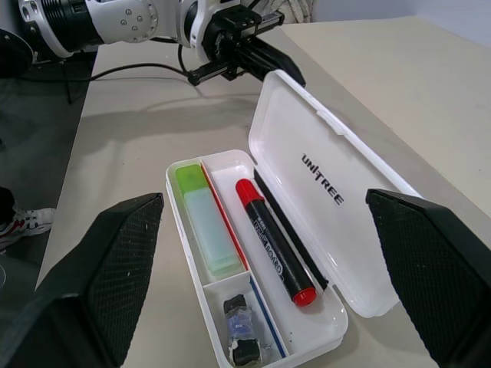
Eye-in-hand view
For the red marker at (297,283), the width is 1.8 centimetres.
